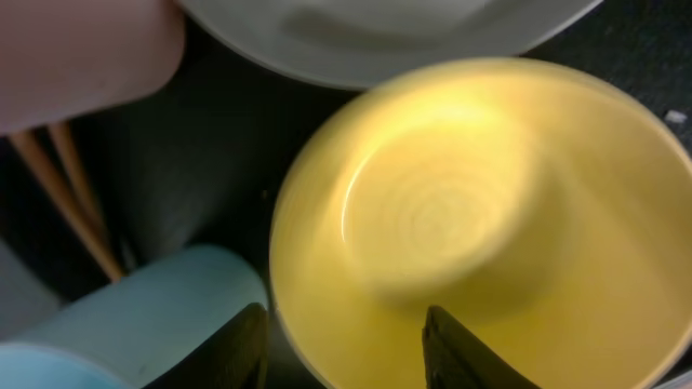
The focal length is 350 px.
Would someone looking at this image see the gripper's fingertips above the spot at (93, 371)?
yes

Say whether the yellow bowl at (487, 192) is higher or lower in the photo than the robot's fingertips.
higher

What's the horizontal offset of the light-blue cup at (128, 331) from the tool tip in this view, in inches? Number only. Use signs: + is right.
-2.5

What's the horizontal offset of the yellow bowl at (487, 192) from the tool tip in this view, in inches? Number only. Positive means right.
2.2

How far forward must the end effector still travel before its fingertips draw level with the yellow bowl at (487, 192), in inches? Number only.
2.1

